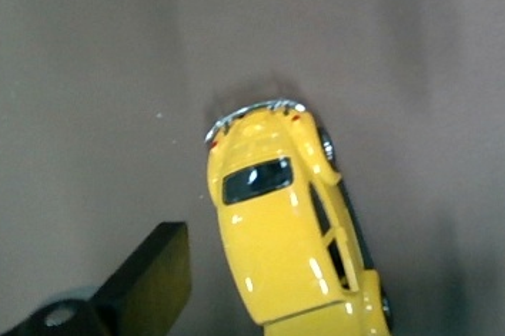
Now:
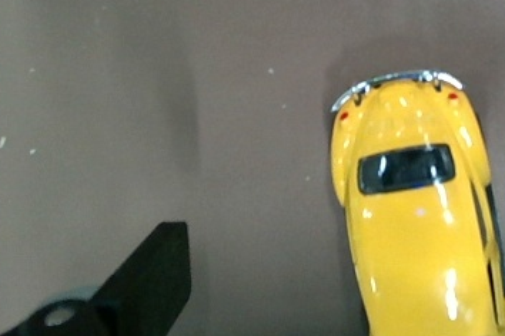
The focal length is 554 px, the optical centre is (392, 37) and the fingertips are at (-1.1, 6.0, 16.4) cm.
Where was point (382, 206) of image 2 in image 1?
[241, 212]
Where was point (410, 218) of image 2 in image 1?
[262, 219]
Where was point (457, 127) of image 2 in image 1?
[300, 141]
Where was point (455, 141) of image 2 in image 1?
[296, 153]
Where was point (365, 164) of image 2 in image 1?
[228, 181]
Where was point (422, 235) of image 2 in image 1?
[273, 231]
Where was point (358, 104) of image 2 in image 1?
[226, 133]
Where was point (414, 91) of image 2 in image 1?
[267, 117]
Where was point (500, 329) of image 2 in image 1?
[351, 294]
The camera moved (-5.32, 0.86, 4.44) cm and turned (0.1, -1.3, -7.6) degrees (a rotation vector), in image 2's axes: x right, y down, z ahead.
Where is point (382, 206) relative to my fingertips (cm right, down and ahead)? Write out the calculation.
Same point in image 1: (241, 212)
Lens distortion: small
With the camera's turn undone = (241, 212) rotated by (-0.1, 1.3, 7.6) degrees = (233, 191)
Shift in x = 233 − 382 = -149 px
Pixels from centre = 233 − 392 = -159 px
Depth = (focal length × move right − pixels from centre × move ahead) / shift = (554 × (-5.32) − (-159) × 4.44) / (-149) = (-2947.28 − (-705.96)) / (-149) = -2241.32 / (-149) = 15.0 cm
Right of the camera = (x − centre x) × depth / focal length = (382 − 392) × 15.0 / 554 = -0.3 cm
Down from the camera = (y − centre y) × depth / focal length = (206 − 37) × 15.0 / 554 = 4.6 cm
Offset = (right, down, depth) − fingertips = (-0.3, 4.6, 15.0) − (-1.1, 6.0, 16.4) = (0.8, -1.4, -1.4) cm
If I closed now, would that point be between the fingertips? maybe
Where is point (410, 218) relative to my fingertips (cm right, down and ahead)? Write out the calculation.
Same point in image 1: (262, 219)
Lens distortion: small
With the camera's turn undone = (262, 219) rotated by (-0.1, 1.3, 7.6) degrees = (252, 201)
Shift in x = 252 − 410 = -158 px
Pixels from centre = 252 − 392 = -140 px
Depth = (focal length × move right − pixels from centre × move ahead) / shift = (554 × (-5.32) − (-140) × 4.44) / (-158) = (-2947.28 − (-621.6)) / (-158) = -2325.68 / (-158) = 14.7 cm
Right of the camera = (x − centre x) × depth / focal length = (410 − 392) × 14.7 / 554 = 0.5 cm
Down from the camera = (y − centre y) × depth / focal length = (218 − 37) × 14.7 / 554 = 4.8 cm
Offset = (right, down, depth) − fingertips = (0.5, 4.8, 14.7) − (-1.1, 6.0, 16.4) = (1.6, -1.2, -1.7) cm
If I closed now, would that point be between the fingertips? maybe
